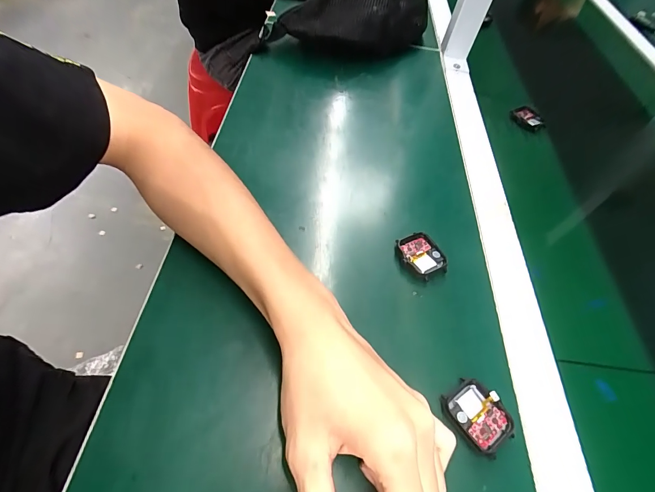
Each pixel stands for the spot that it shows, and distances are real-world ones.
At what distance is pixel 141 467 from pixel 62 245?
122.1cm

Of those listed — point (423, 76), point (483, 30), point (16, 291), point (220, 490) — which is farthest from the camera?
point (16, 291)

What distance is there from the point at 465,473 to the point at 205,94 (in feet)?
3.75

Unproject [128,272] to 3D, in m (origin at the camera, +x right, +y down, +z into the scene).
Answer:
(-0.637, 0.084, 1.115)

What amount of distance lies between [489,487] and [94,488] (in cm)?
25.1

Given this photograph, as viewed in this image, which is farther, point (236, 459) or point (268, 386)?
point (268, 386)

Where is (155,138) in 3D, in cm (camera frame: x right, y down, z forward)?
(-15.3, -9.5, 31.0)

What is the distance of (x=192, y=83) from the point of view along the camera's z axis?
1.11 meters

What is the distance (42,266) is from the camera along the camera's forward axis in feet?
3.58

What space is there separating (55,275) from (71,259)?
65 mm

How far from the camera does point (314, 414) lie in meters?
0.20

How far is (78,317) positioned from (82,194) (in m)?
0.49

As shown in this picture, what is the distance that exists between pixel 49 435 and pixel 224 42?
0.93 m

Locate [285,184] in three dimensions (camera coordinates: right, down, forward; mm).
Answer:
(-46, -68, 384)

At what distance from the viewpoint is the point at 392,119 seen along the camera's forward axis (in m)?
0.45

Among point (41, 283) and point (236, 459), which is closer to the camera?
point (236, 459)

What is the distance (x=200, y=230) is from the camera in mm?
286

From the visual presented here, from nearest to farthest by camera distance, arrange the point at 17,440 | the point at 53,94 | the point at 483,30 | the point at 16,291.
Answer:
the point at 53,94, the point at 17,440, the point at 483,30, the point at 16,291

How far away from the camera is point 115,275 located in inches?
43.63

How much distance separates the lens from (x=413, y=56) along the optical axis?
576mm

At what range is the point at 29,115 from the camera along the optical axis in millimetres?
240

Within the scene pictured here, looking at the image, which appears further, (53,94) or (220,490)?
(53,94)

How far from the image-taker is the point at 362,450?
18.4 cm
